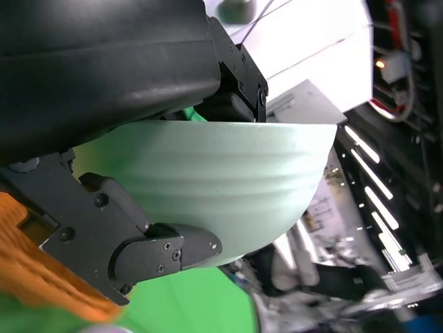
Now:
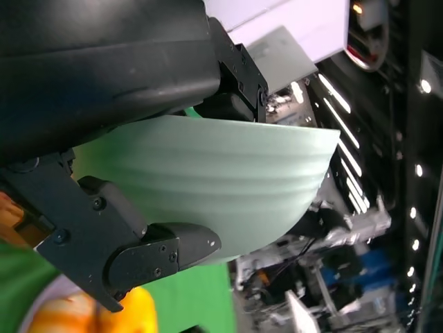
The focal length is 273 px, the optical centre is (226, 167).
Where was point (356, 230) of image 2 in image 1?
[398, 292]
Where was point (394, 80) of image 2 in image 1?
[424, 130]
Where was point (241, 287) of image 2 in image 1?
out of view
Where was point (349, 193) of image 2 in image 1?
[385, 248]
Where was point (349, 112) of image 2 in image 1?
[377, 162]
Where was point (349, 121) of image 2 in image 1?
[378, 170]
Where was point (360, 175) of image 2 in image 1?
[395, 228]
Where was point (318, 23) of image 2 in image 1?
[343, 77]
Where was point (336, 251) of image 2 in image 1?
[375, 316]
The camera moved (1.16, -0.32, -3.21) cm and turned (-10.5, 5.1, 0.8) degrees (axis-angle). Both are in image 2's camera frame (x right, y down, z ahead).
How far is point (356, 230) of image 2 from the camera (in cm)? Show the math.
In image 1: (398, 292)
Lens distortion: small
With the camera's turn undone = (398, 292) rotated by (10.5, -5.1, -0.8) degrees = (358, 229)
Disparity in x = 358 − 356 = 2 px, too small to triangulate
Estimated depth ≈ 261.6 cm
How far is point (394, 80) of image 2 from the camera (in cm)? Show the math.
In image 1: (424, 130)
Lens distortion: small
With the camera's turn undone = (424, 130) rotated by (10.5, -5.1, -0.8) degrees = (395, 78)
Disparity in y = 78 − 80 = -2 px, too small to triangulate
Estimated depth ≈ 452.2 cm
